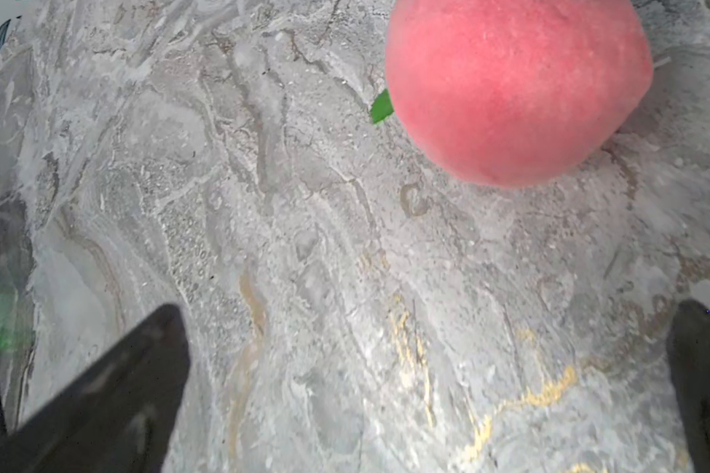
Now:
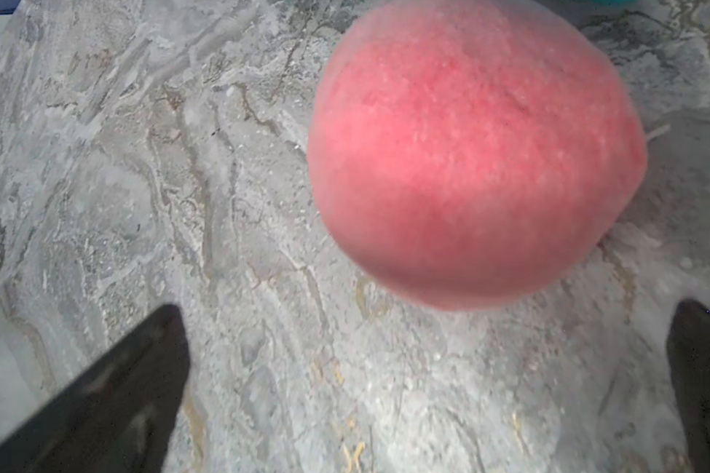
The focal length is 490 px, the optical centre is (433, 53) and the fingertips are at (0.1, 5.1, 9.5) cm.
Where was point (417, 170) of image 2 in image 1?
[485, 60]
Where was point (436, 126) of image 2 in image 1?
[500, 28]
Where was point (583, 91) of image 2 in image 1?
[609, 11]
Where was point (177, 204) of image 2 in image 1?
[231, 133]
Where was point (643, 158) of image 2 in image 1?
[650, 71]
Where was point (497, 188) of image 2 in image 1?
[544, 75]
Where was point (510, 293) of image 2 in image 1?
[547, 163]
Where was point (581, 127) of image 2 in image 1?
[606, 36]
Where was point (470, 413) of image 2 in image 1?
[499, 283]
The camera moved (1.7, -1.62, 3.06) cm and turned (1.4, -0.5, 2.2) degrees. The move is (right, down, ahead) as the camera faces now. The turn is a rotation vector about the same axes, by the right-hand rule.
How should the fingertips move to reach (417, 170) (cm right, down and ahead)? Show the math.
Match in image 1: (485, 60)
Lens distortion: small
Corrected for the turn = (485, 60) rotated by (-1.4, 0.5, -2.2) degrees = (490, 70)
Parallax in y = 70 - 170 = -100 px
Pixels from centre = 70 - 53 = 17 px
Depth = (focal length * move down - pixels from centre * move ahead) / parallax = (490 * (-1.62) - 17 * 3.06) / (-100) = (-793.8 - 52.02) / (-100) = -845.82 / (-100) = 8.5 cm
Right of the camera = (x - centre x) * depth / focal length = (417 - 433) * 8.5 / 490 = -0.3 cm
Down from the camera = (y - centre y) * depth / focal length = (170 - 53) * 8.5 / 490 = 2.0 cm
From the fingertips = (right, down, depth) - fingertips = (-0.3, 2.0, 8.5) - (0.1, 5.1, 9.5) = (-0.4, -3.1, -1.0) cm
If I closed now, would that point be between the fingertips? no
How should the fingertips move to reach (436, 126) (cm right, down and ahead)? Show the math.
Match in image 1: (500, 28)
Lens distortion: small, but non-square pixels can throw off triangulation
Estimated depth ~ 9.2 cm
Right of the camera = (x - centre x) * depth / focal length = (436 - 433) * 9.2 / 490 = 0.1 cm
Down from the camera = (y - centre y) * depth / focal length = (126 - 53) * 9.2 / 490 = 1.4 cm
From the fingertips = (right, down, depth) - fingertips = (0.1, 1.4, 9.2) - (0.1, 5.1, 9.5) = (0.0, -3.7, -0.3) cm
If I closed now, would that point be between the fingertips? no
